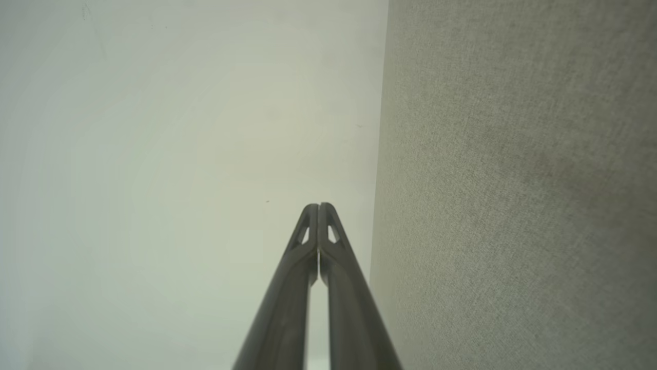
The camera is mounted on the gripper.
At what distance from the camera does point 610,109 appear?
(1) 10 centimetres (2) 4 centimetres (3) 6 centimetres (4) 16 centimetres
1
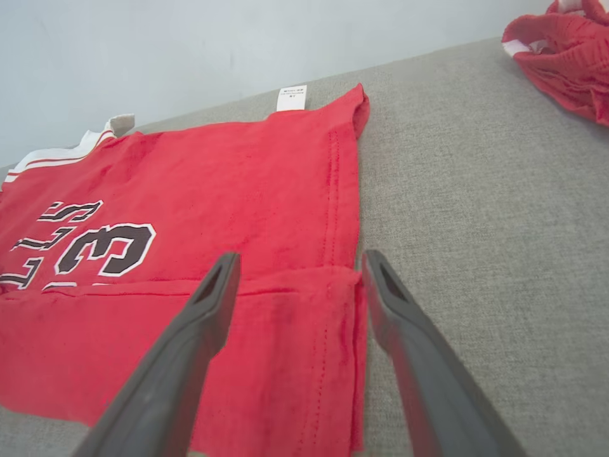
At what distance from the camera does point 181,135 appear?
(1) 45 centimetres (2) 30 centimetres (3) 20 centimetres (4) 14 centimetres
2
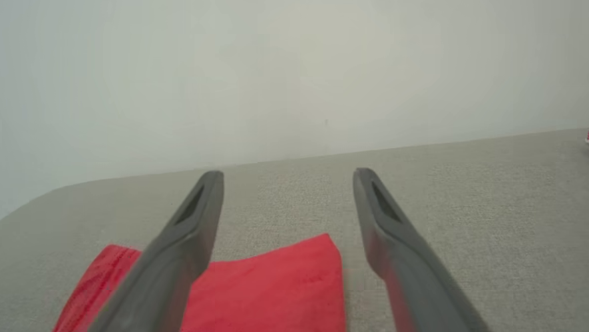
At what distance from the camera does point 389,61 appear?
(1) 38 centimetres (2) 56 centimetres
2
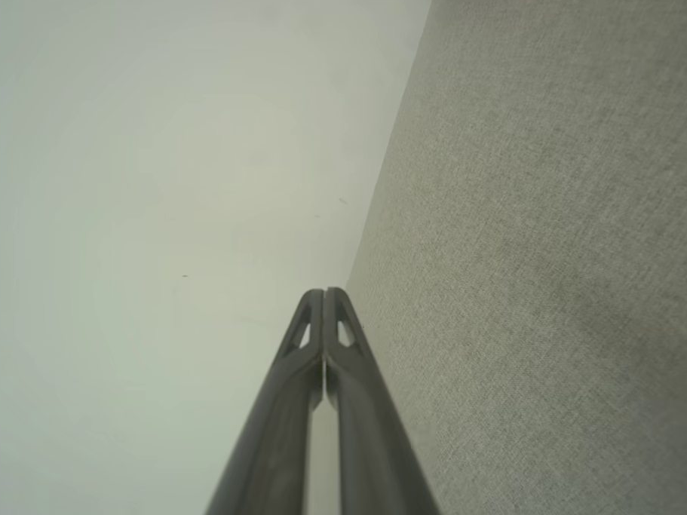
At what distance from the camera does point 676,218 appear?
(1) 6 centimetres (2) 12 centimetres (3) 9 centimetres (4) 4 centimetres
2
